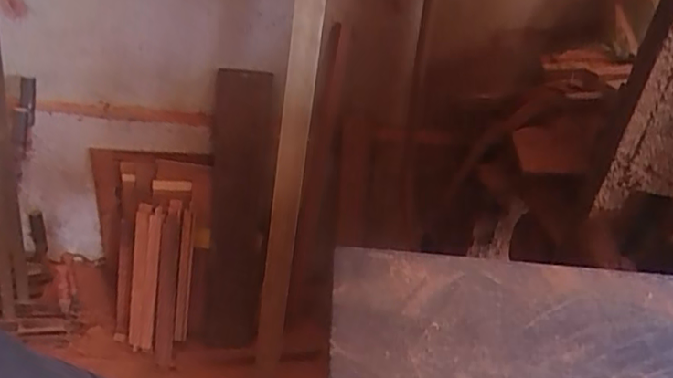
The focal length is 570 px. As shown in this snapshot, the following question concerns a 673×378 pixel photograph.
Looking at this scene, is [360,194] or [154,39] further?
[360,194]

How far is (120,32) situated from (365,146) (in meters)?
0.630

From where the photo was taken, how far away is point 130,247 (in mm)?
1432

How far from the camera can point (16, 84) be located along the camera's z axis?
1.391 meters

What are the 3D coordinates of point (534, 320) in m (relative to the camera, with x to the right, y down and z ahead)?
(0.157, 0.104, 0.453)

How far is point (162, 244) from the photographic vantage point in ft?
4.530

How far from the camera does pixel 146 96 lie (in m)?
1.416

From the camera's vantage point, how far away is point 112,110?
1.435 m

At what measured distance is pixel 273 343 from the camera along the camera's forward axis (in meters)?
1.314

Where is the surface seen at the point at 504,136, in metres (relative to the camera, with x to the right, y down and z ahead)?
(0.338, -0.106, 1.152)

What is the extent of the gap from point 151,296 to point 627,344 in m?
1.194

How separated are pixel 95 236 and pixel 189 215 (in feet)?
1.183

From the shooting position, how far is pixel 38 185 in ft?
5.041

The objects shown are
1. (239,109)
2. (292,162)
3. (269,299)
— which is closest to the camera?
(292,162)

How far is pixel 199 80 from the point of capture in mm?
1416

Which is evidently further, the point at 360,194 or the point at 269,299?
the point at 360,194

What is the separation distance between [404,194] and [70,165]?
0.871 m

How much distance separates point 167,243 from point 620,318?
1118 mm

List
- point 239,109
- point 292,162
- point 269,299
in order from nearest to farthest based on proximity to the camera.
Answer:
1. point 292,162
2. point 269,299
3. point 239,109

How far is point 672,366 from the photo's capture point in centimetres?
42.9

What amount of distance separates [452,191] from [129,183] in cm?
80.0

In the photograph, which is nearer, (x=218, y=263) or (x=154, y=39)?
(x=154, y=39)

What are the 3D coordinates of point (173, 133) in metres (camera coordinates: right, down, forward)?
(-0.410, -0.139, 1.436)
